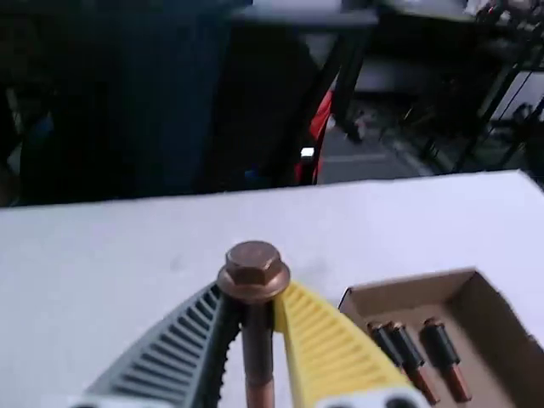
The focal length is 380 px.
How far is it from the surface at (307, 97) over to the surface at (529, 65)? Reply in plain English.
The estimated distance from the surface at (529, 65) to the surface at (307, 97) is 159.8 cm.
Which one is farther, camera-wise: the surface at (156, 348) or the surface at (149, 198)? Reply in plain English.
In this photo, of the surface at (156, 348) and the surface at (149, 198), the more distant one is the surface at (149, 198).
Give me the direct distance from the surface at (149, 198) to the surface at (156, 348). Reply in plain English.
The surface at (149, 198) and the surface at (156, 348) are 43.5 cm apart.
